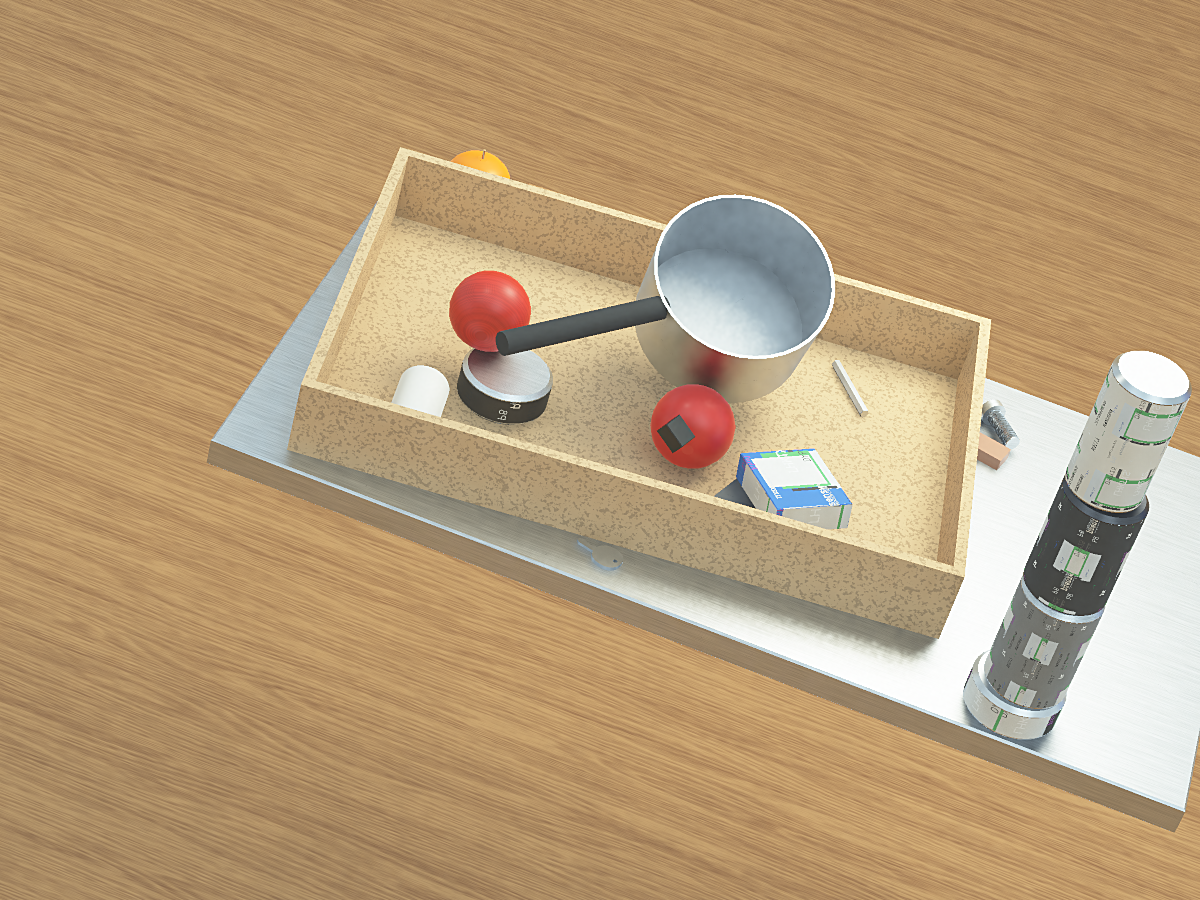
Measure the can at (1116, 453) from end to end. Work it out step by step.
Actual size ≈ 13.4 cm
Endpoints: (1092, 507), (1161, 356)
Apparent size = sqrt((1161 - 1092)^2 + (507 - 356)^2) = 166 px
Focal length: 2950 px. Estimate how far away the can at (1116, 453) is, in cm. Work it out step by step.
Distance from the camera = focal length * actual size / apparent size = 2950 * 13.4 / 166 = 238.1 cm
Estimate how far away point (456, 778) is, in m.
3.287
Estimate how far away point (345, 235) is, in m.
4.022
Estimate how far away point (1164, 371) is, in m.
2.336
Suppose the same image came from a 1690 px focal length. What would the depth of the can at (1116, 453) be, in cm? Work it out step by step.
Distance from the camera = focal length * actual size / apparent size = 1690 * 13.4 / 166 = 136.4 cm
